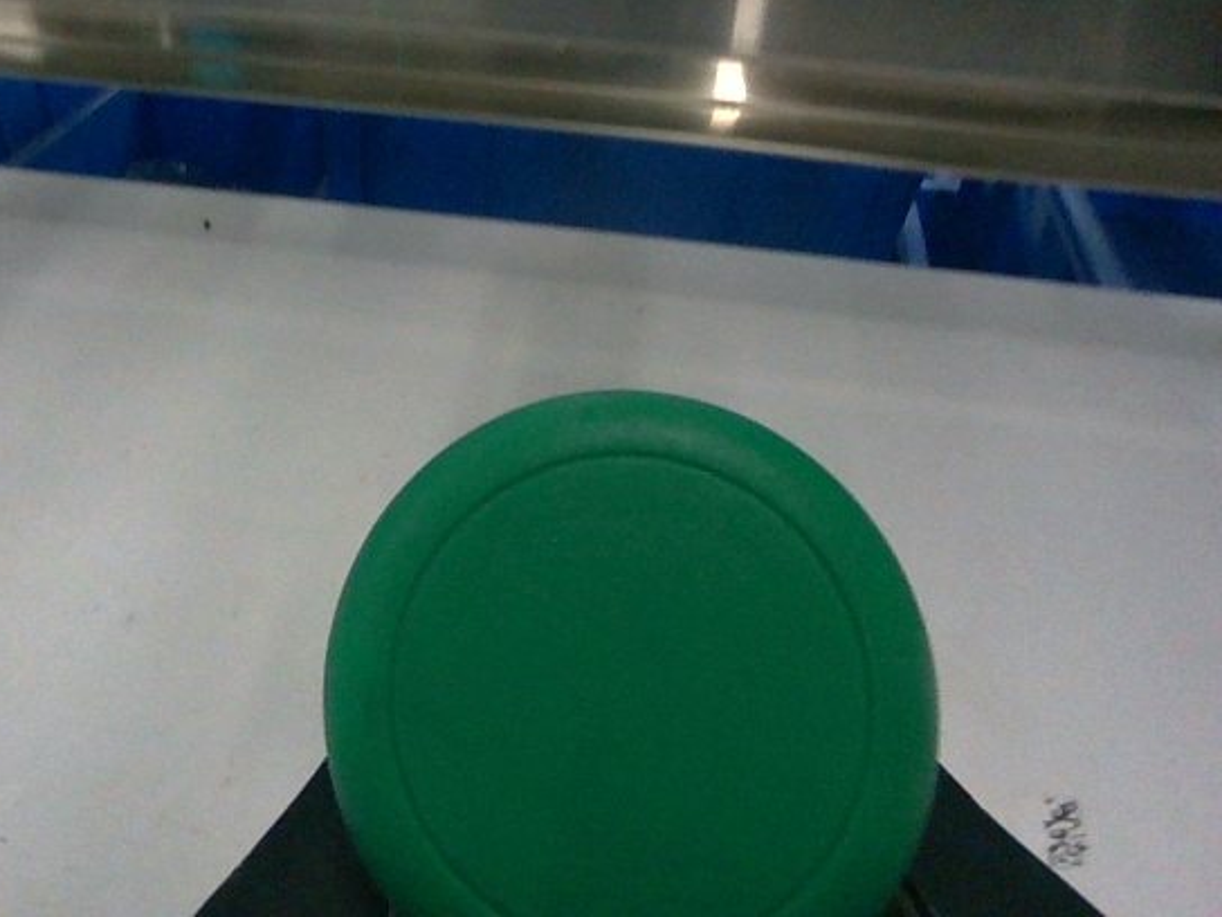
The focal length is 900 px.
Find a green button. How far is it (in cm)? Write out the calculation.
Pixel: (634, 661)
Opposite edges: (329, 654), (931, 654)
Size in pixels = 931 - 329 = 602 px
Real size ~ 4.4 cm
Depth = focal length * real size / size in pixels = 900 * 4.4 / 602 = 6.6 cm
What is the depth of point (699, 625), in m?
0.061
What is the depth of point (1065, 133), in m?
0.308
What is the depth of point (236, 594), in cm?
30.1
